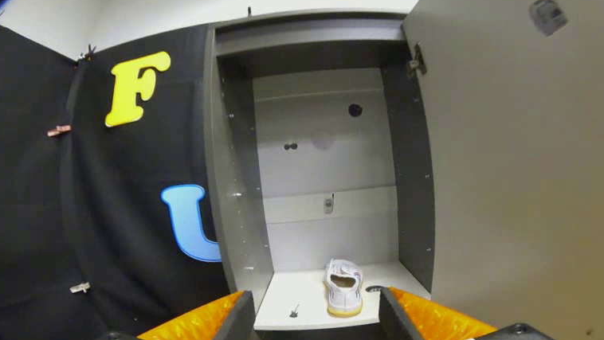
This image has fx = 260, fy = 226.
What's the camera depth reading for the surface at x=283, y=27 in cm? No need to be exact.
Roughly 40 centimetres.
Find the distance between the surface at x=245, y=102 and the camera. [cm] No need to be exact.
Estimated at 61 centimetres.
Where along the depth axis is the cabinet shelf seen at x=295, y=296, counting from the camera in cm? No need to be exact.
49 centimetres.
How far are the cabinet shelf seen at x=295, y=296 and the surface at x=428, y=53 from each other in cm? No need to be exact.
approx 58 centimetres
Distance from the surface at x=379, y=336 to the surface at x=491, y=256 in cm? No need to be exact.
I get 45 centimetres.
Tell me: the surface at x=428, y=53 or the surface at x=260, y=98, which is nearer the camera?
The surface at x=428, y=53 is nearer.
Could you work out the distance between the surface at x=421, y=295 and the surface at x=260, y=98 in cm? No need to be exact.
approx 67 centimetres
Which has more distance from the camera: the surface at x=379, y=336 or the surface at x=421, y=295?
The farther one is the surface at x=379, y=336.
